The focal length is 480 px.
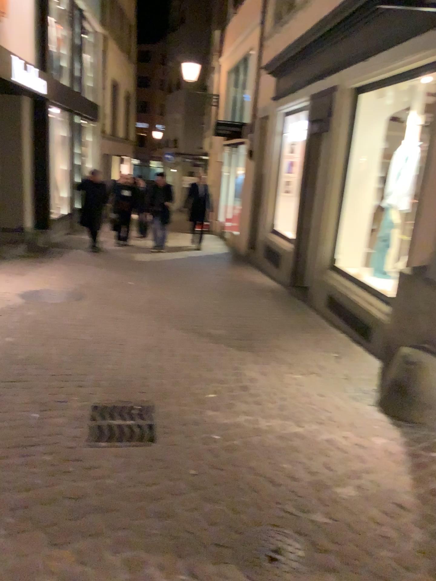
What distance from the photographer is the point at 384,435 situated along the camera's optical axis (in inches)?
105

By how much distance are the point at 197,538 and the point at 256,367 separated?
6.13ft

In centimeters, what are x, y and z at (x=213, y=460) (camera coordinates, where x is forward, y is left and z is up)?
(239, 2, -88)

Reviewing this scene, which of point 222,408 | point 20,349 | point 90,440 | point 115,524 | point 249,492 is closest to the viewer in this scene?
point 115,524

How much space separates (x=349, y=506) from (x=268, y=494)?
13.8 inches

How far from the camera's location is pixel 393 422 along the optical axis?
2.81 m

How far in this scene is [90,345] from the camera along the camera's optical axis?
3.95m

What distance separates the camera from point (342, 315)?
4586 millimetres

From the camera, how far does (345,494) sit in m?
2.15

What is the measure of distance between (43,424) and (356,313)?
9.31ft

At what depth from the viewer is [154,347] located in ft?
13.2

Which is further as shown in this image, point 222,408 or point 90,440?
point 222,408

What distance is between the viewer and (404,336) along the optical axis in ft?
11.3

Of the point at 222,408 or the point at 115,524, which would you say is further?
the point at 222,408

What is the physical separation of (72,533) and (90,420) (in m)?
0.94

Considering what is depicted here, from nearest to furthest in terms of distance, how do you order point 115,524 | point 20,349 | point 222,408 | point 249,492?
point 115,524 < point 249,492 < point 222,408 < point 20,349

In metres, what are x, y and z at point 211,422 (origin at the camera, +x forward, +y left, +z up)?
(2.80, 0.03, -0.80)

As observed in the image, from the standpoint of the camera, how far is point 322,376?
11.4 feet

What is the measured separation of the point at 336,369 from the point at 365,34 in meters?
2.97

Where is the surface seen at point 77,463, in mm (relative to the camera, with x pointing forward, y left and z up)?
(2322, 675, -863)

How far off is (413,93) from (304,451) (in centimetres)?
297

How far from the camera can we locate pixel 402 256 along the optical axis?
3570 millimetres
